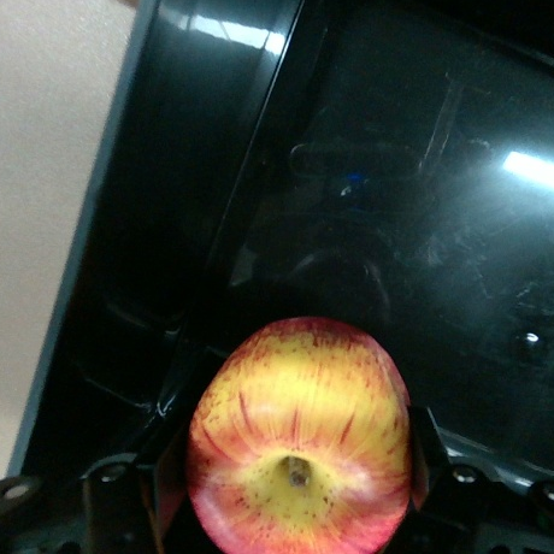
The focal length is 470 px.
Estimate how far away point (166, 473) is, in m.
0.131
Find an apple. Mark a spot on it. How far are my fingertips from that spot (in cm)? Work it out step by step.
Where the fingertips would meet: at (302, 446), depth ≈ 16.4 cm
Apple: at (299, 452), depth ≈ 12.8 cm
Forward = object depth - fingertip depth = 12.8 - 16.4 = -3.6 cm
Right of the fingertips ≈ 0.1 cm
Down from the fingertips ≈ -1.2 cm
Total distance = √(forward² + right² + down²) = √((-3.6)² + 0.1² + (-1.2)²) = 3.8 cm
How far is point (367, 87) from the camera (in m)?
0.190
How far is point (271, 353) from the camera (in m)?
0.139
